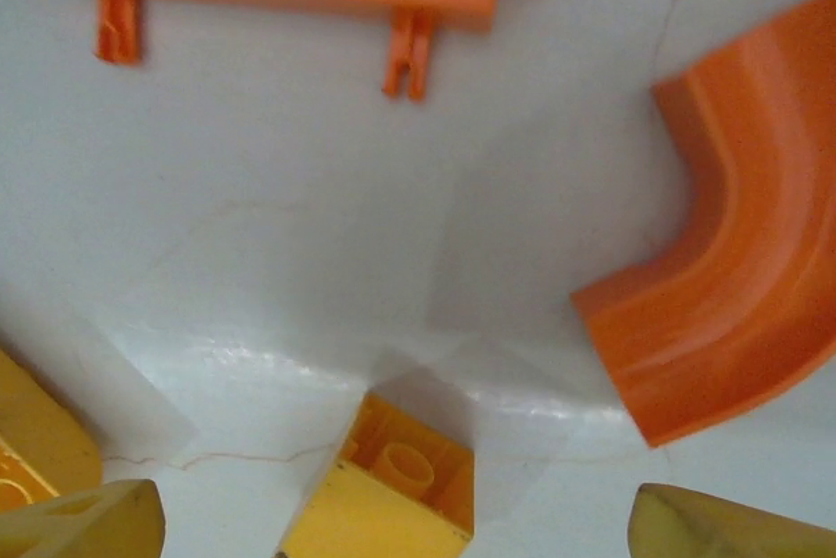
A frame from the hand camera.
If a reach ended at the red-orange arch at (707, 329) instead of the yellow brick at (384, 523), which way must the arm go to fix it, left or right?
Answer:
left
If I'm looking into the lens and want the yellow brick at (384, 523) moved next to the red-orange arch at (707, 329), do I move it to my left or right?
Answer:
left
